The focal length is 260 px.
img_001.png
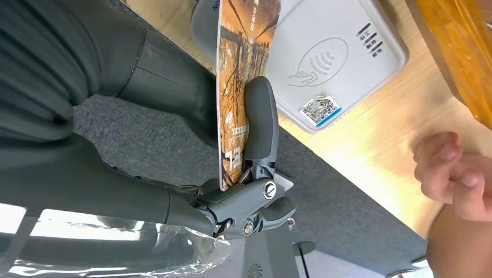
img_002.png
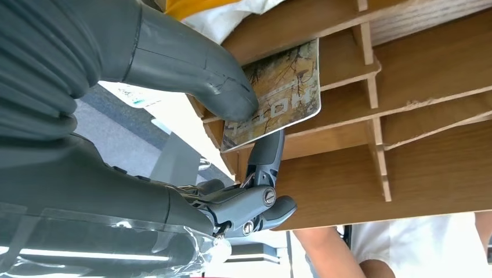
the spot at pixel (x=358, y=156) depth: 23 cm
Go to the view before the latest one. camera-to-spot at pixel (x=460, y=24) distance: 13 cm
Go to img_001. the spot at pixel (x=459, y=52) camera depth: 15 cm
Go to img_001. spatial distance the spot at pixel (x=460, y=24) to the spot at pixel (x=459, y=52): 3 cm
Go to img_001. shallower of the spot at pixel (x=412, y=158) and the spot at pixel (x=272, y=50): the spot at pixel (x=272, y=50)
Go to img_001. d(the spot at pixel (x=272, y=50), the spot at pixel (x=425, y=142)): 22 cm
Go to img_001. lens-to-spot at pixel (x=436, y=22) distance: 15 cm
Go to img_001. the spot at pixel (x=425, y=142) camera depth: 27 cm
